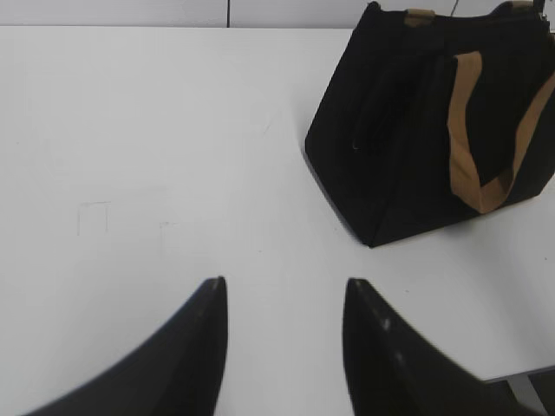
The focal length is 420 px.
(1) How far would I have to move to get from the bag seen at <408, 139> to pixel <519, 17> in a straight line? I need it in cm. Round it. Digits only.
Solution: 12
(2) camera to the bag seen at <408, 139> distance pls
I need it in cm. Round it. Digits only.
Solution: 35
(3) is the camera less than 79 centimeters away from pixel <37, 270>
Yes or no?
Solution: yes
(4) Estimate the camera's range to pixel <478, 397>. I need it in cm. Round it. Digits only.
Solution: 7
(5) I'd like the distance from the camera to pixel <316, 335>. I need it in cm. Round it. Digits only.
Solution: 37
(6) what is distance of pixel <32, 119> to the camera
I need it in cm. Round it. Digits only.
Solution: 53
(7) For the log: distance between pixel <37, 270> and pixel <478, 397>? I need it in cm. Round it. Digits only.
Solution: 41
